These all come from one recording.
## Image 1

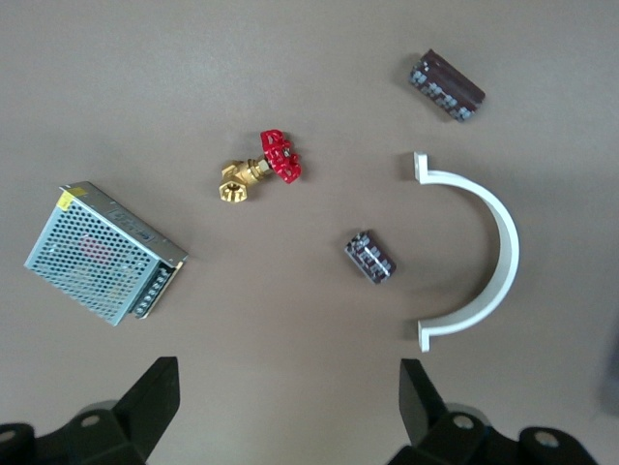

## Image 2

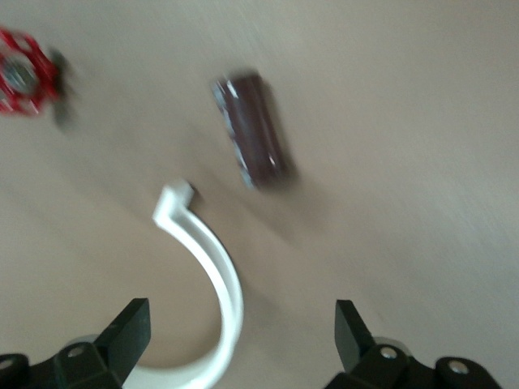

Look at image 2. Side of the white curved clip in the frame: left.
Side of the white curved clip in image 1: right.
